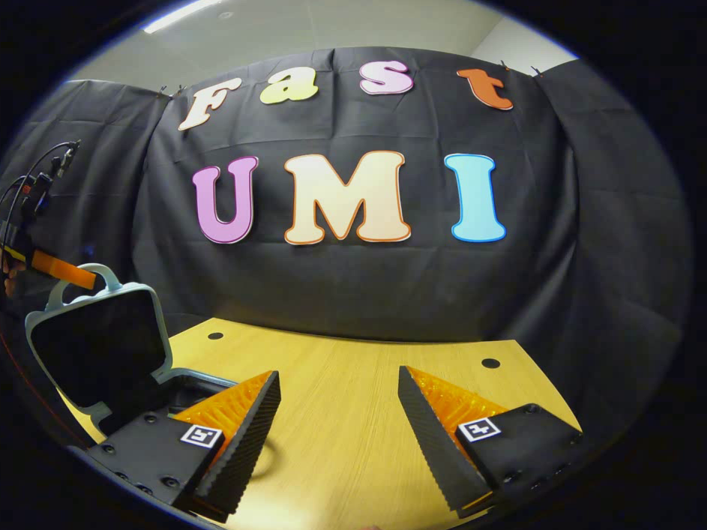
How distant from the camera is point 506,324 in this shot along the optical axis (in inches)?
26.17

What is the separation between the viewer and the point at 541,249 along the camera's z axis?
0.613m

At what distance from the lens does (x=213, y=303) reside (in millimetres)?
790

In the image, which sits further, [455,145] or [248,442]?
[455,145]

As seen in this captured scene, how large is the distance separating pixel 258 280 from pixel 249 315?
0.558 ft

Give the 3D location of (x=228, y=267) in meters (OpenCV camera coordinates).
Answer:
(-0.419, 0.007, 0.724)

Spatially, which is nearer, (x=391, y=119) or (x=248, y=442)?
(x=248, y=442)

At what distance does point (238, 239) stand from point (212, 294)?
0.282 m

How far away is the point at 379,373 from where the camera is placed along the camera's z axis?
540 mm

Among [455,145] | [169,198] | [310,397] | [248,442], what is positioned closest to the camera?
[248,442]

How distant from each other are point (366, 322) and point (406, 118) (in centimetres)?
75.9

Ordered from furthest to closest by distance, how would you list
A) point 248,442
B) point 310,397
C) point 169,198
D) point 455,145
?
point 169,198 > point 455,145 > point 310,397 > point 248,442

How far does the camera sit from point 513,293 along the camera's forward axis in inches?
25.37

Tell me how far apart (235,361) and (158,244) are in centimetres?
66.1

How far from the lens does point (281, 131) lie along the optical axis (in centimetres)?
65.9

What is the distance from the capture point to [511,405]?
1.145ft

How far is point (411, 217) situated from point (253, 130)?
25.24 inches

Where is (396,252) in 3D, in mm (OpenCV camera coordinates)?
(123, -41, 667)

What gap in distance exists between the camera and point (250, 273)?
0.719 meters

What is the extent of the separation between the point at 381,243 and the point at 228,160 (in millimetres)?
620

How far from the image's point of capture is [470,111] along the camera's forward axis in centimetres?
59.6

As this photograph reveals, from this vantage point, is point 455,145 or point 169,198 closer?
point 455,145

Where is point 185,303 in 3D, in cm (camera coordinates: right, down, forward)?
(-68.4, 17.5, 78.9)
